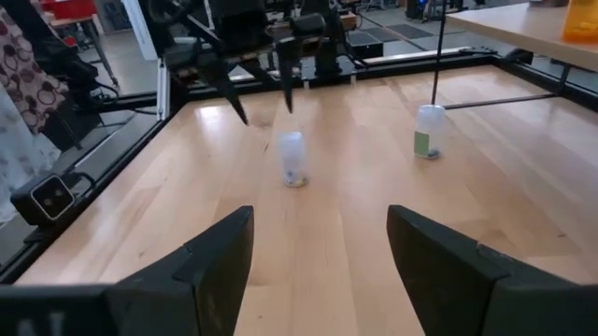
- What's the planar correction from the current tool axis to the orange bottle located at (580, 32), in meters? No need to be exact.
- right 0.21 m, up 0.07 m
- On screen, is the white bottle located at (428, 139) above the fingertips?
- yes
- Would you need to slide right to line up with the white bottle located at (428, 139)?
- yes
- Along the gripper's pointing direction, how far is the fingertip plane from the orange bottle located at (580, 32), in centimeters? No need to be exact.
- 16 cm
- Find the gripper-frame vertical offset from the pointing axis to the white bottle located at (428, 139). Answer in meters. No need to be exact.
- down 0.04 m
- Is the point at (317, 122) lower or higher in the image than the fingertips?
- higher
